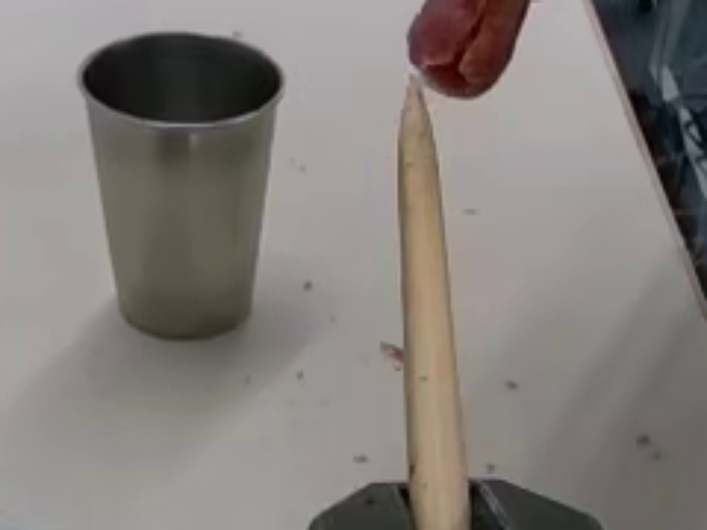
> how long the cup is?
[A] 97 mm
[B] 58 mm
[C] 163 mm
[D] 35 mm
A
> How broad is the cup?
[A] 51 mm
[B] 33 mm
A
